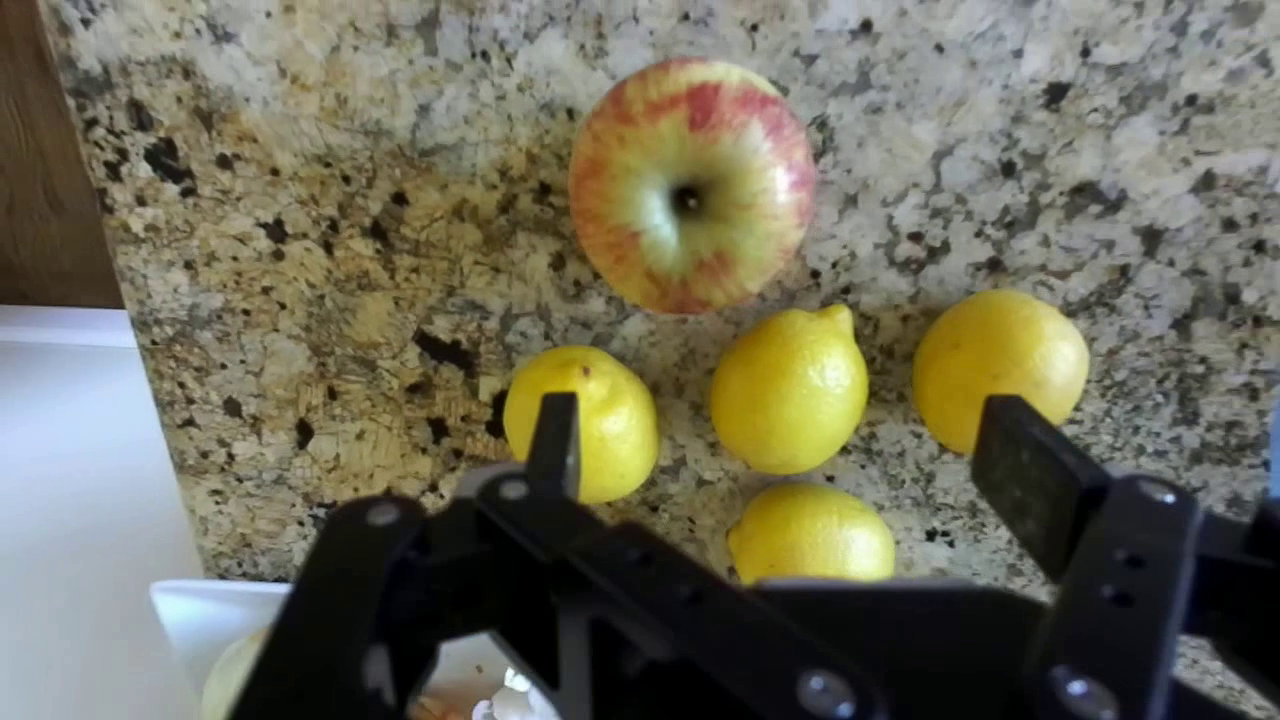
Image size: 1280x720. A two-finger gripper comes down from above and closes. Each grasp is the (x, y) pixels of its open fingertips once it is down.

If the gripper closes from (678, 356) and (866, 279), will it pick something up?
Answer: No

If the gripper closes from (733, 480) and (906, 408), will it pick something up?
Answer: No

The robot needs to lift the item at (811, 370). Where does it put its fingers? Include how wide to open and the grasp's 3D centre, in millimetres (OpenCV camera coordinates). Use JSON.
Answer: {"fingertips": [[683, 396], [890, 364]], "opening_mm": 82, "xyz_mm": [56, 8, 294]}

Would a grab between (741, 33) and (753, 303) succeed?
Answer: Yes

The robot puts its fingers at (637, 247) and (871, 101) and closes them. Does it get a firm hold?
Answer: No

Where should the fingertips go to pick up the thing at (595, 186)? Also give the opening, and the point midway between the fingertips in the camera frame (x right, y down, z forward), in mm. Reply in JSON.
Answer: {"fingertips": [[562, 158], [823, 207]], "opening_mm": 90, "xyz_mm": [16, -61, 249]}

